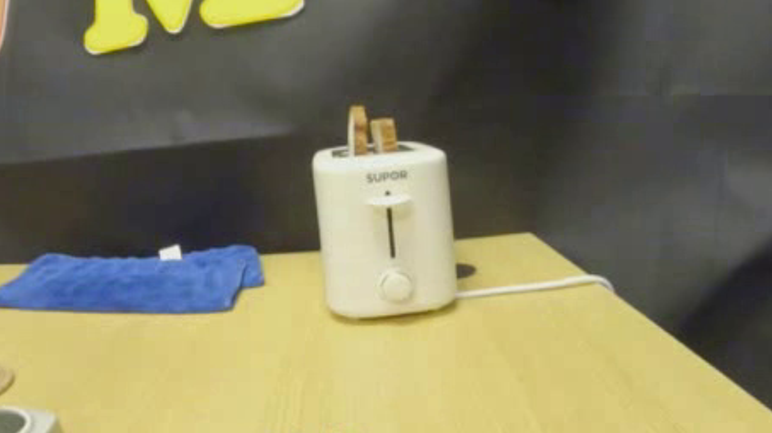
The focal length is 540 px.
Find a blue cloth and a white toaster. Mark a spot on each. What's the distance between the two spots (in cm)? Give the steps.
Blue cloth: pixel (140, 287), depth ~ 62.4 cm
White toaster: pixel (382, 188), depth ~ 46.8 cm
Offset in the image plane ~ 30.1 cm
Depth offset = 62.4 - 46.8 = 15.6 cm
Straight-line distance = sqrt(offset in the image plane**2 + depth offset**2) = sqrt(30.1**2 + 15.6**2) = 33.9 cm
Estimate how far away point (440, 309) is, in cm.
50.1
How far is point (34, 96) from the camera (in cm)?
78.1
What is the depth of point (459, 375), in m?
0.361
